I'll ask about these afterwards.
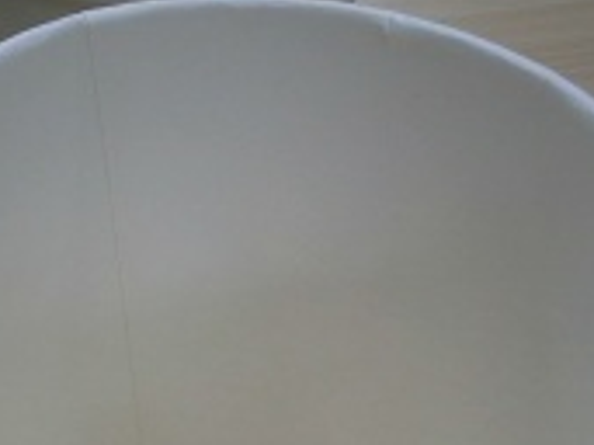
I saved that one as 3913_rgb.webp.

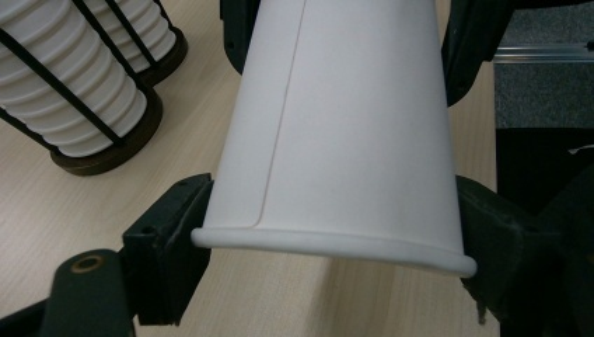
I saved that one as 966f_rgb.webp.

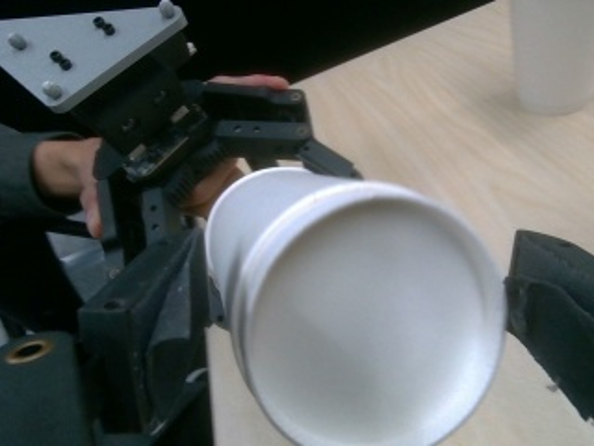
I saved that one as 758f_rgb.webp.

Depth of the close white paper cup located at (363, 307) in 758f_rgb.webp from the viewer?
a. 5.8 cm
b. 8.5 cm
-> b
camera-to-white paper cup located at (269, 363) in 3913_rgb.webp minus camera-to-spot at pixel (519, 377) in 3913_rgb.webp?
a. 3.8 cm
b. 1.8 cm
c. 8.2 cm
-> a
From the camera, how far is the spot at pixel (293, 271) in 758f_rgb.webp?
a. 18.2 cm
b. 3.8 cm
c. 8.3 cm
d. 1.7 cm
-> c
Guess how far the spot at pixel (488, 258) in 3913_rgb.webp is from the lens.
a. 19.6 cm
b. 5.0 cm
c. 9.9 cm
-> c
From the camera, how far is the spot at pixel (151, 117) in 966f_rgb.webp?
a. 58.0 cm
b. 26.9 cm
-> b
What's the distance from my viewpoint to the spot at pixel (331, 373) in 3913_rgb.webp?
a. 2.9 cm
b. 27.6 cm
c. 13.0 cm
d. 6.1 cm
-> c
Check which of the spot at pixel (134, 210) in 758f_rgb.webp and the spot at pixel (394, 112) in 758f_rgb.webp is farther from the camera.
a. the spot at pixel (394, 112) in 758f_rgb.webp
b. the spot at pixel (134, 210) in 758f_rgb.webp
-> a
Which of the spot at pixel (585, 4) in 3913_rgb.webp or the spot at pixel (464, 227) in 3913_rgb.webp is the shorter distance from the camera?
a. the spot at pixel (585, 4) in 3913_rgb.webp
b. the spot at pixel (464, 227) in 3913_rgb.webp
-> b
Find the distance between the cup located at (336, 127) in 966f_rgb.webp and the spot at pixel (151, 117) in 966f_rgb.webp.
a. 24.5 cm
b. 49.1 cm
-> a
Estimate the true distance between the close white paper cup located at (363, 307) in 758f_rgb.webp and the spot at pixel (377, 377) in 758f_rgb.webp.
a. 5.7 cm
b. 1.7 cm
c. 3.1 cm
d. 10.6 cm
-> b
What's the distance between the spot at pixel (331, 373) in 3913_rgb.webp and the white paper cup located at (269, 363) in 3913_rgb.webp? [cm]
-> 1.2 cm
